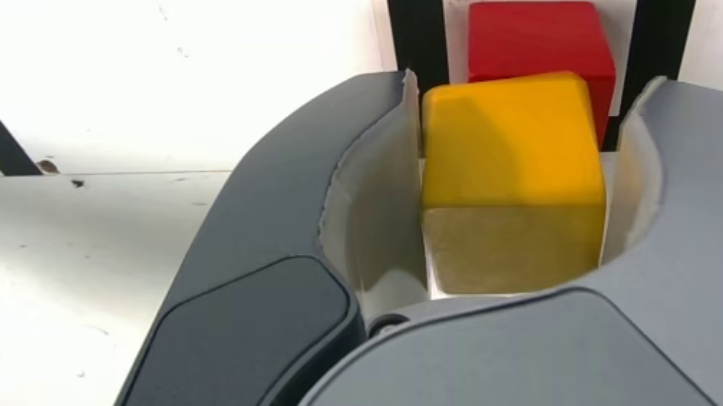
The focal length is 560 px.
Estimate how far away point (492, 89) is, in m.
0.137
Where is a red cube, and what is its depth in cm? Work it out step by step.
Location: (541, 49)
Endpoints: (468, 71), (614, 71)
Span in pixels = 614 - 468 = 146 px
Physical span ≈ 3.9 cm
Depth = focal length * physical span / span in pixels = 560 * 3.9 / 146 = 15.0 cm
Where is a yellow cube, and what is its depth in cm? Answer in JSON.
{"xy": [512, 171], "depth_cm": 11.8}
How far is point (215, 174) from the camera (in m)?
0.242
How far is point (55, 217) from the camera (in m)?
0.271
